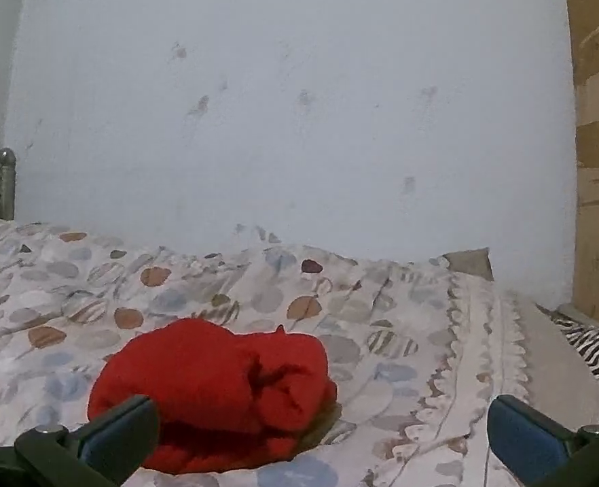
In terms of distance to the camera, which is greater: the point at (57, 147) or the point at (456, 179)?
point at (57, 147)
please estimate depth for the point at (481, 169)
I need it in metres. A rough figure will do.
1.7
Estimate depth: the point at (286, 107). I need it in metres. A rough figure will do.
1.8
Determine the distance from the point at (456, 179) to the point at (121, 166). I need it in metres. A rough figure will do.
1.3
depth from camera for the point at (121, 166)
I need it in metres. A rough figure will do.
1.9
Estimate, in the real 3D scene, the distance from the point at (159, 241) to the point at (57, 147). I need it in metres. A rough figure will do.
0.7
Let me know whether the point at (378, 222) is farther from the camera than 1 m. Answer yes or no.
Yes
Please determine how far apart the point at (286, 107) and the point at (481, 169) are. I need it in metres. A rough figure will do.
0.7
